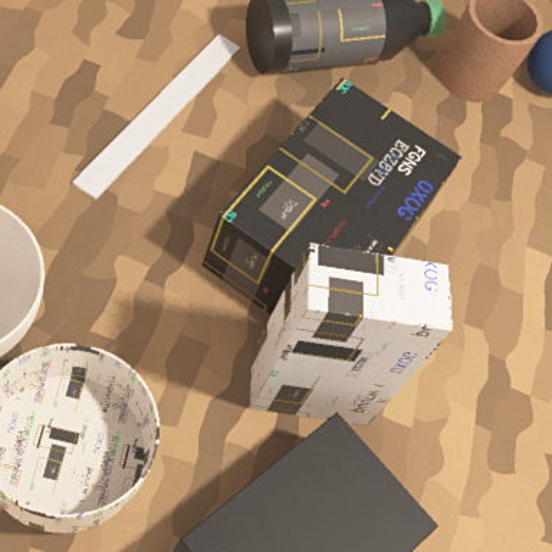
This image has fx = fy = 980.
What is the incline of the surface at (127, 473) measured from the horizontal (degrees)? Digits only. 0
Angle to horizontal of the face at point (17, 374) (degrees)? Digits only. 87
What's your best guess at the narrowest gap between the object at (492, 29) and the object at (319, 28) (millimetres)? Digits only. 8
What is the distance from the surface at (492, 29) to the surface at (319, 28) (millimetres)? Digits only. 168
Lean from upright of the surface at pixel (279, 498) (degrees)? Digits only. 90
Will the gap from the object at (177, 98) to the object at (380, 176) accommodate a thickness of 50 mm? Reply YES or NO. YES
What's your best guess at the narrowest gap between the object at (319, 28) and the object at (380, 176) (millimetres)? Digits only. 50
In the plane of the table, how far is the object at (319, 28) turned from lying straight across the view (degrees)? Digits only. 18
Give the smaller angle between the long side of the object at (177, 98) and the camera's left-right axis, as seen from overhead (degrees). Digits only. 58
